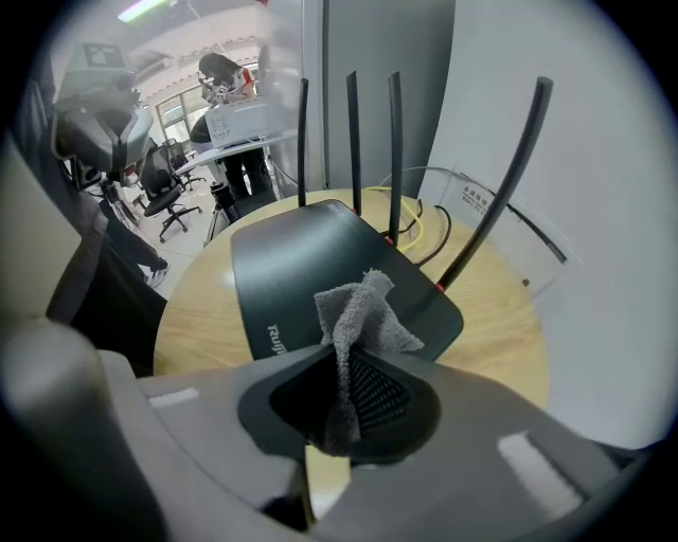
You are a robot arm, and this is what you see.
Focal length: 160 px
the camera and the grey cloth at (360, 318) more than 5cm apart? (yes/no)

Yes

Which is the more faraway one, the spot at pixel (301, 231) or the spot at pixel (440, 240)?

The spot at pixel (440, 240)

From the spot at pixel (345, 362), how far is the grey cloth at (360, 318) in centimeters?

3.1cm

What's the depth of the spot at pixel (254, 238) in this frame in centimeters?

18.8cm

